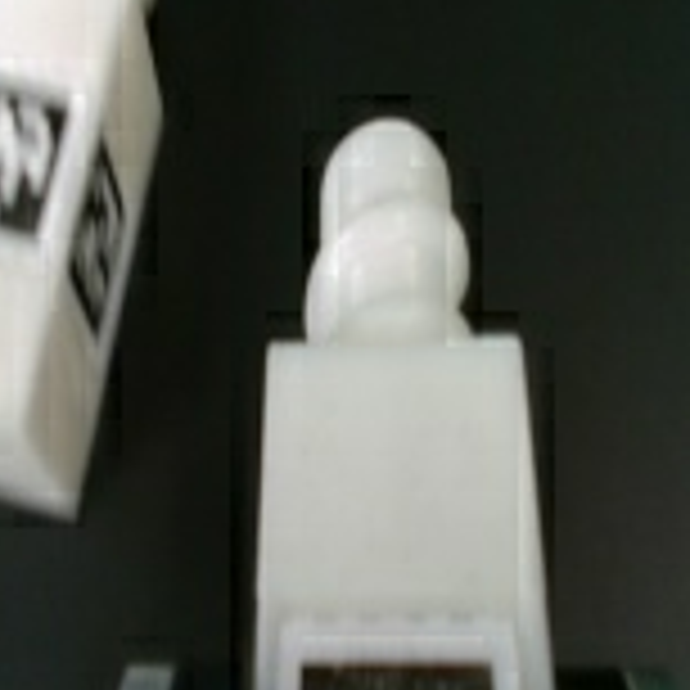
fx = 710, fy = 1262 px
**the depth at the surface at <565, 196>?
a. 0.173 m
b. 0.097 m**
a

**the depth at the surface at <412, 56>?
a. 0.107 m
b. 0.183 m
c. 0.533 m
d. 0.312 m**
b

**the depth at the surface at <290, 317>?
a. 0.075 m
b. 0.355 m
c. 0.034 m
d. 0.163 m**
d

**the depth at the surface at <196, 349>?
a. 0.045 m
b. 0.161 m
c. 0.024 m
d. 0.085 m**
b

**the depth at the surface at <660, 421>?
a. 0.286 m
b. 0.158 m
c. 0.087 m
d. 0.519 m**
b

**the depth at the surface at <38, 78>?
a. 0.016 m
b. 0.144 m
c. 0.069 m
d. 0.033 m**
b

